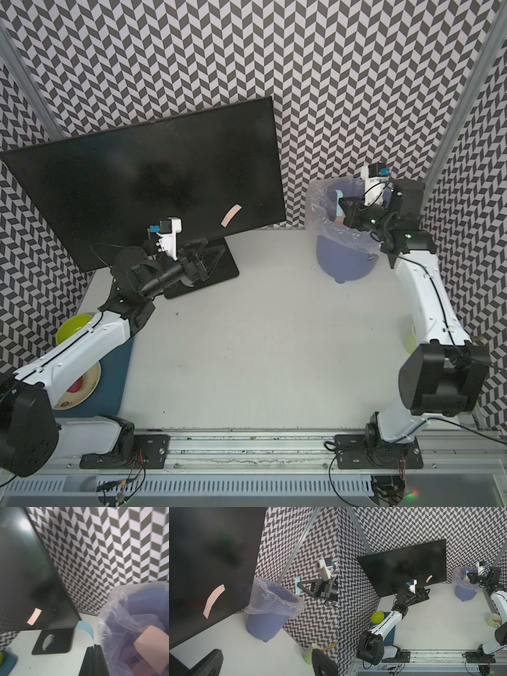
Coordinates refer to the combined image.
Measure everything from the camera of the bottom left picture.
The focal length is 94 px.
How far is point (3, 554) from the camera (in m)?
0.232
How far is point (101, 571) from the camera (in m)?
0.390
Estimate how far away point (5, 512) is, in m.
0.179
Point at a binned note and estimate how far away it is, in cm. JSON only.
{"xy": [157, 647], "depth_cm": 21.7}
